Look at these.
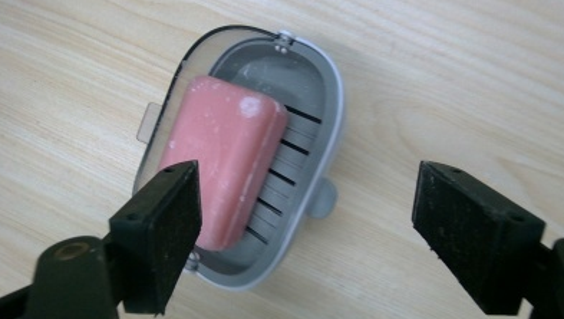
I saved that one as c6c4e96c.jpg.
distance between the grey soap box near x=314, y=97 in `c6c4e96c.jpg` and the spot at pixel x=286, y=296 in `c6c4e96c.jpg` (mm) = 136
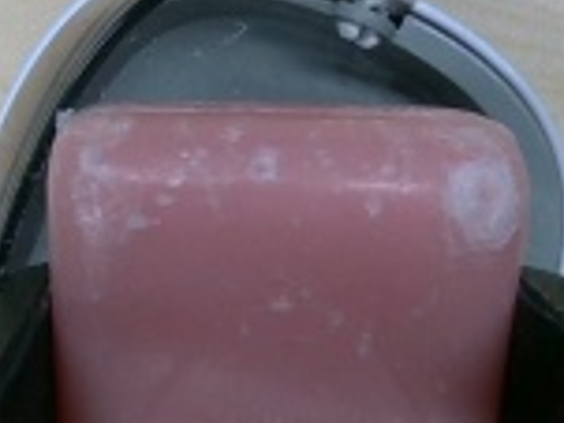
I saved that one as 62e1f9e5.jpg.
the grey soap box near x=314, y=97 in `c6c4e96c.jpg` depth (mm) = 162
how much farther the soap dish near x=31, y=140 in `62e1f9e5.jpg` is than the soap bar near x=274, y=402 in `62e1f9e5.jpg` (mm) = 66
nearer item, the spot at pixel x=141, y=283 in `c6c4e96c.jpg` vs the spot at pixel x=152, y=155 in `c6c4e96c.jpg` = spot at pixel x=141, y=283 in `c6c4e96c.jpg`
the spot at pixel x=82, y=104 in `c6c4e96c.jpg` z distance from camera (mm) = 210
